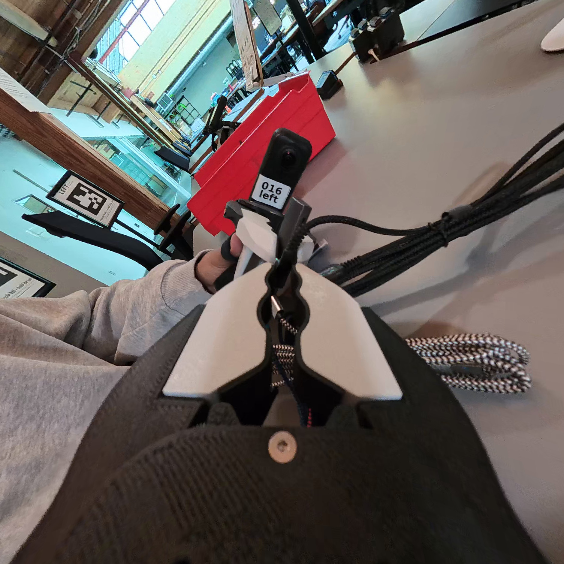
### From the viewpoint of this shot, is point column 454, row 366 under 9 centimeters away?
nope

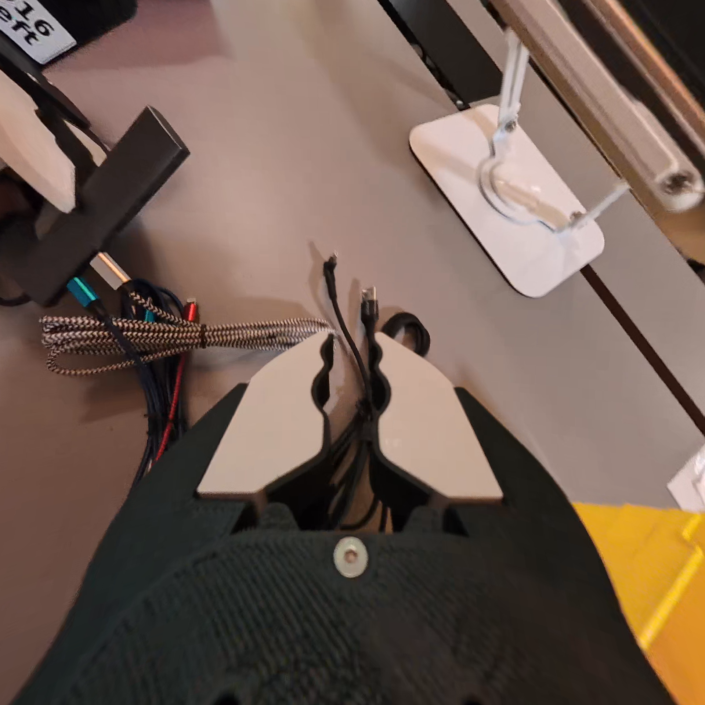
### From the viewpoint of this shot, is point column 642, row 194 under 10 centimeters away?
nope

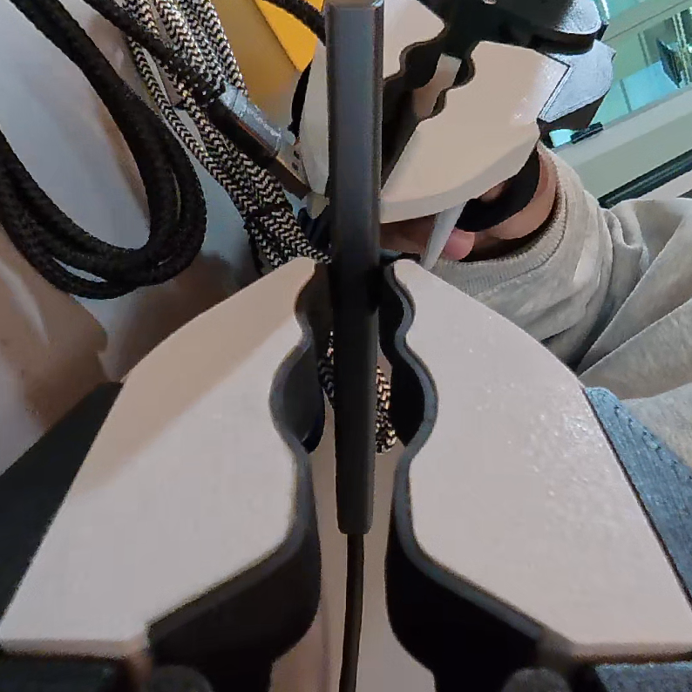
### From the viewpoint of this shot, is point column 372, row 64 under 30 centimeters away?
yep

